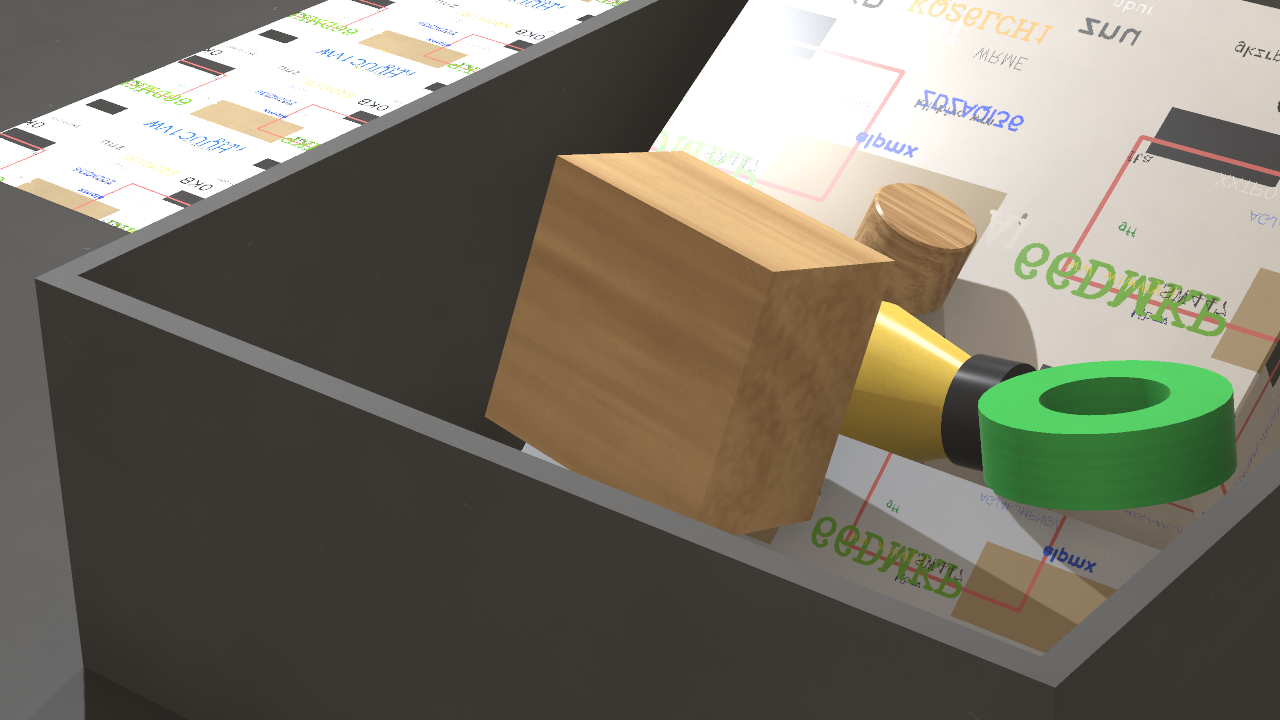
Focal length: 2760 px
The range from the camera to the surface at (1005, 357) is 30.4 in.
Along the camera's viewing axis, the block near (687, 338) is 25.6 in out.
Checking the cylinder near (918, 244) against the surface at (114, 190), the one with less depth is the cylinder near (918, 244).
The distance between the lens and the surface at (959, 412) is 27.9 in.
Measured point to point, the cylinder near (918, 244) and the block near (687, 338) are 5.2 in apart.
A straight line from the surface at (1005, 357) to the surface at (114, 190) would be 16.0 in long.
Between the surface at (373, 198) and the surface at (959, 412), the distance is 7.5 in.
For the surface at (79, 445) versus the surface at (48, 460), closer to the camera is the surface at (79, 445).
